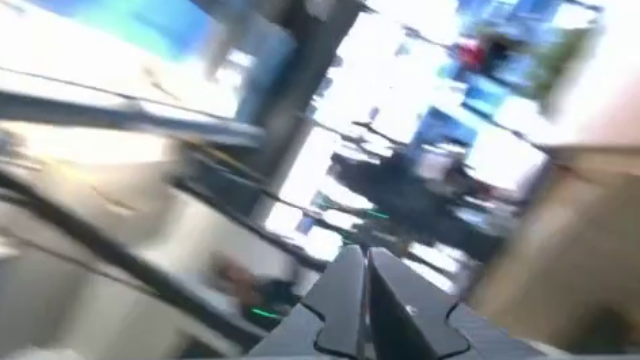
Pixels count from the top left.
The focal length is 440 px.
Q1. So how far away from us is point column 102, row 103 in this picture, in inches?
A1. Approximately 80.0in.

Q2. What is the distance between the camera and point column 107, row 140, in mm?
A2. Approximately 2332mm.

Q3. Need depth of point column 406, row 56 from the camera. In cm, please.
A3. Approximately 278.1cm.

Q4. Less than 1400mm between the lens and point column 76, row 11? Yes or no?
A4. No.

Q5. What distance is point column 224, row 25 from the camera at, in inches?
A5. Approximately 107.2in.

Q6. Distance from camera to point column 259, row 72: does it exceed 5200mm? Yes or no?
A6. No.

